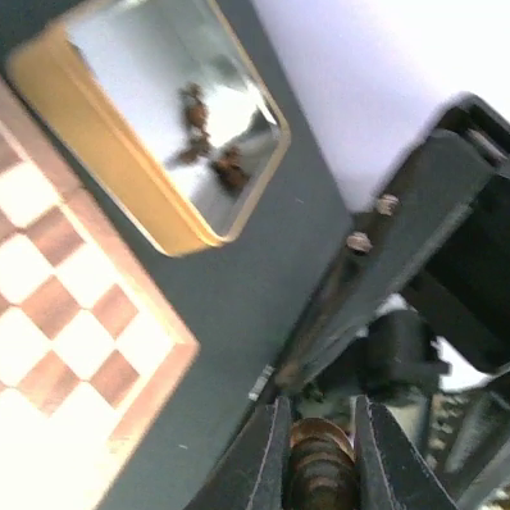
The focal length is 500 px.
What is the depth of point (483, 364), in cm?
18.0
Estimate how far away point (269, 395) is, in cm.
47.2
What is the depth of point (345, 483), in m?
0.084
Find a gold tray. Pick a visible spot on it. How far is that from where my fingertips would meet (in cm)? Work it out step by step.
Where the fingertips would meet: pixel (324, 430), depth ~ 9.6 cm
Gold tray: pixel (89, 158), depth ~ 34.5 cm
Forward = object depth - fingertip depth = 34.5 - 9.6 = 24.9 cm
Right of the fingertips ~ -16.1 cm
Down from the fingertips ~ -10.1 cm
Total distance = sqrt(forward**2 + right**2 + down**2) = sqrt(24.9**2 + (-16.1)**2 + (-10.1)**2) = 31.3 cm
